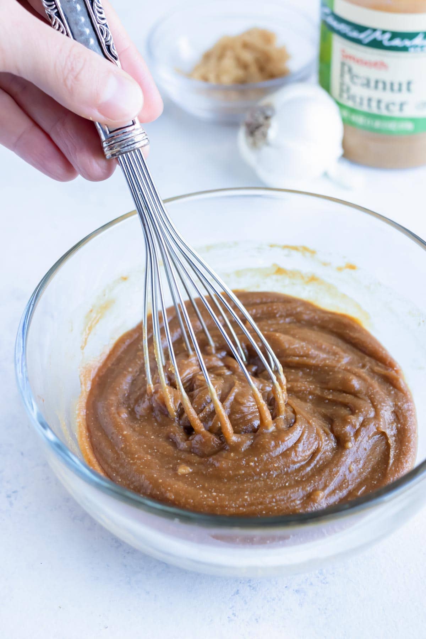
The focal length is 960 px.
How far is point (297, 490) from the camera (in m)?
0.352
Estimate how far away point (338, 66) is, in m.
0.515
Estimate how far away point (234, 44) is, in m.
0.575
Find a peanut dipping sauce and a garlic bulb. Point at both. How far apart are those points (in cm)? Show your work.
Peanut dipping sauce: at (257, 463), depth ≈ 36.0 cm
Garlic bulb: at (292, 135), depth ≈ 50.1 cm
Offset across the image ≈ 15.1 cm
Depth offset = 50.1 - 36.0 = 14.1 cm
Straight-line distance = √(offset across the image² + depth offset²) = √(15.1² + 14.1²) = 20.7 cm
